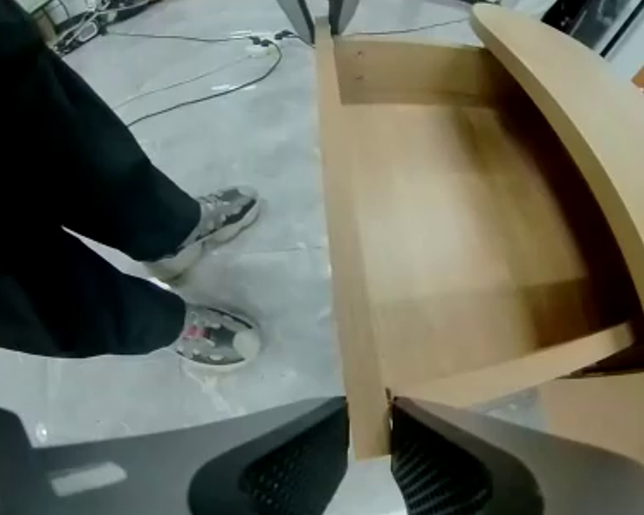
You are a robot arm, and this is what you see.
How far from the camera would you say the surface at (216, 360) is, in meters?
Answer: 0.441 meters, roughly.
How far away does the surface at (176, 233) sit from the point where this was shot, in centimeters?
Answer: That's 48.8 centimeters.
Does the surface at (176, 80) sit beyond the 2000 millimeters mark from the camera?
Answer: No.
